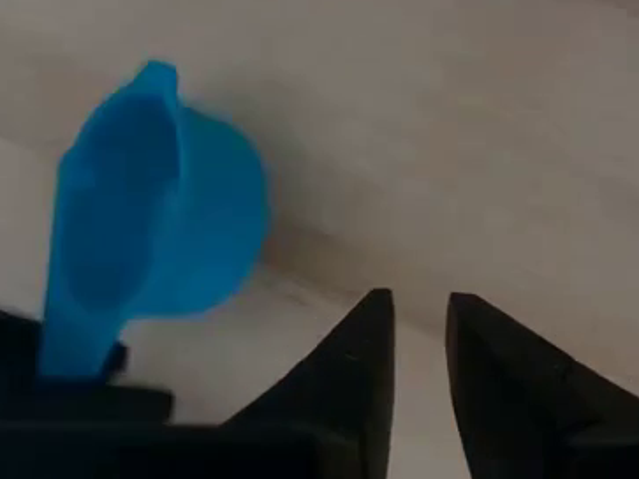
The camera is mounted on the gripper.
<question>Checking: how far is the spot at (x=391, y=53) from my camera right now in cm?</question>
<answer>about 18.8 centimeters</answer>
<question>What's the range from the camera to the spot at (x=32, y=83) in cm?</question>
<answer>about 23.6 centimeters</answer>
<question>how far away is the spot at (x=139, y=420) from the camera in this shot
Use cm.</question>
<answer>about 19.1 centimeters</answer>
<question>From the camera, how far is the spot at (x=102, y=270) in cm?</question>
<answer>about 18.9 centimeters</answer>
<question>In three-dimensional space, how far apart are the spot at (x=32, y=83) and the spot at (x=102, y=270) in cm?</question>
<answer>about 9.7 centimeters</answer>
